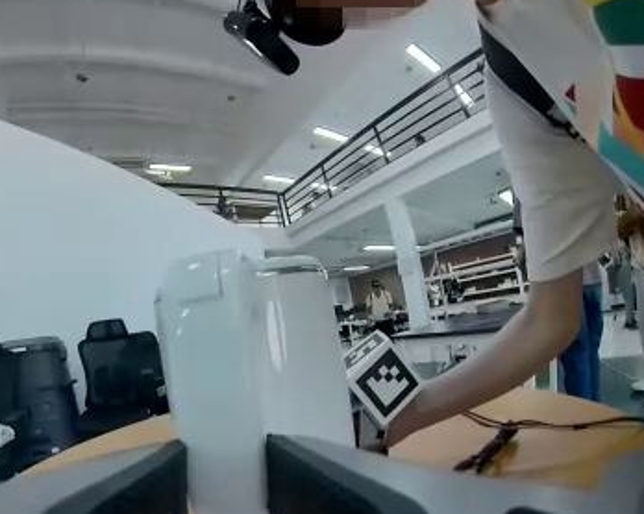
- range offset the surface at (241, 169) behind the surface at (217, 122): 109 cm
- range offset the surface at (39, 193) behind the surface at (19, 281): 32 cm
- range offset the surface at (350, 124) behind the surface at (12, 113): 427 cm
- the surface at (6, 196) depth estimate: 165 cm
